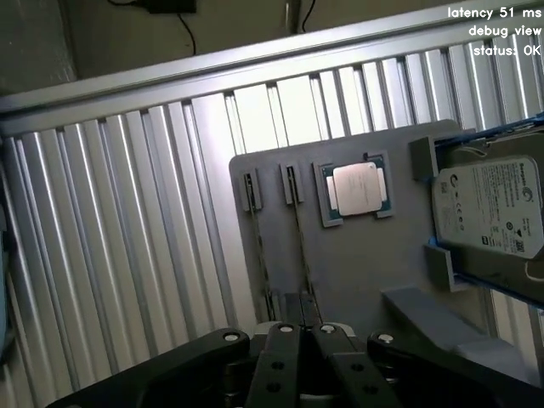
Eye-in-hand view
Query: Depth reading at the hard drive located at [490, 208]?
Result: Roughly 0.218 m from the viewpoint.
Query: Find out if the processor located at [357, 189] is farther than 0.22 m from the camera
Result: Yes.
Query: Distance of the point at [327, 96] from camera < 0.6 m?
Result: Yes.
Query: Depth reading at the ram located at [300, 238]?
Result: Roughly 0.299 m from the viewpoint.
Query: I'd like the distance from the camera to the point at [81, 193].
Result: Its depth is about 0.309 m.
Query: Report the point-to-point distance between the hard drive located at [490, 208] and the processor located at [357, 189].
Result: Best guess: 0.099 m.
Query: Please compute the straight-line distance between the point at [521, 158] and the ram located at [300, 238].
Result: Straight line: 0.171 m.
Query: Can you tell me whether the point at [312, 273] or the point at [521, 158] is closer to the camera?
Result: the point at [521, 158]
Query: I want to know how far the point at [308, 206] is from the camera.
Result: That's 0.300 m.
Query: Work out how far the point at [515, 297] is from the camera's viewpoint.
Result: About 0.209 m.
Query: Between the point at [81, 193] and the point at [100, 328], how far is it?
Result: Best guess: 0.129 m.
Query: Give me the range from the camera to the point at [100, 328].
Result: Looks like 0.314 m.
